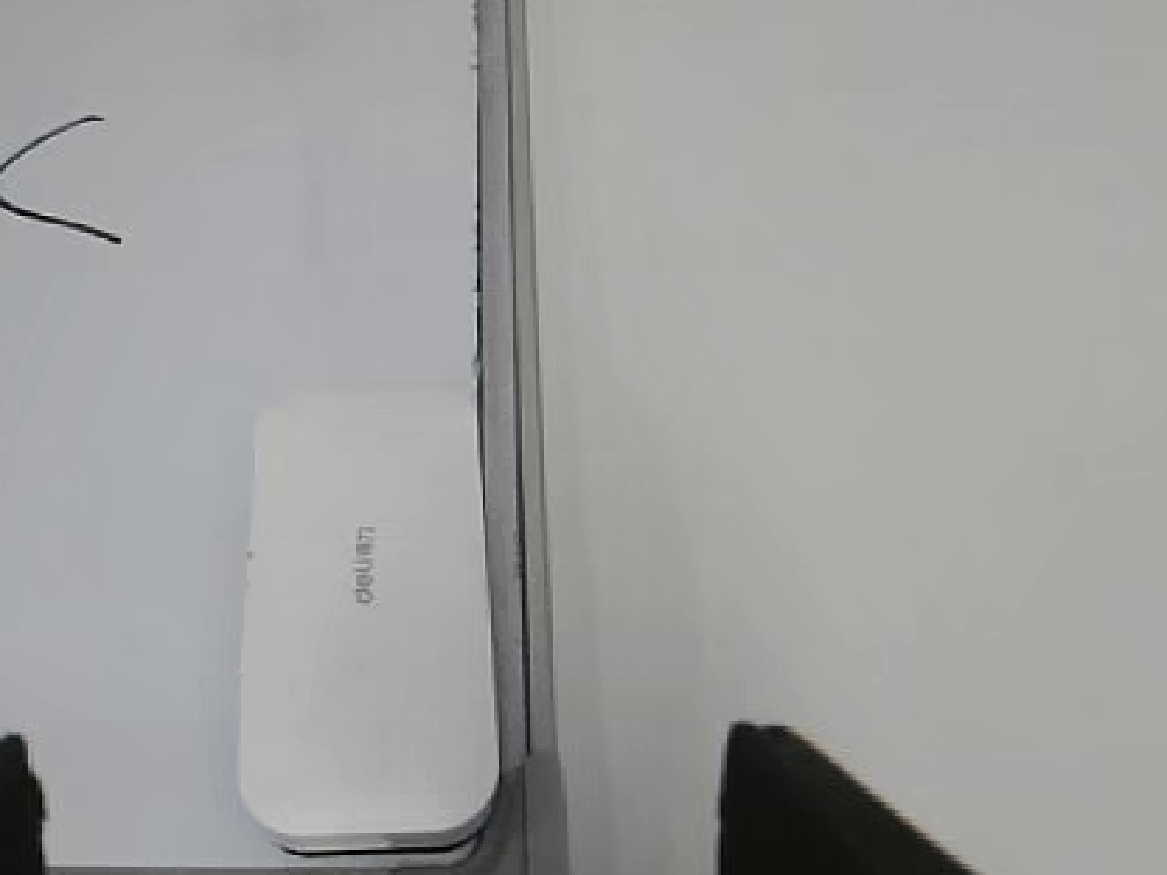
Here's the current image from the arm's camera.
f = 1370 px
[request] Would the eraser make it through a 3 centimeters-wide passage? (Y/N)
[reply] N
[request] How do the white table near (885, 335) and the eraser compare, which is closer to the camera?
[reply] eraser
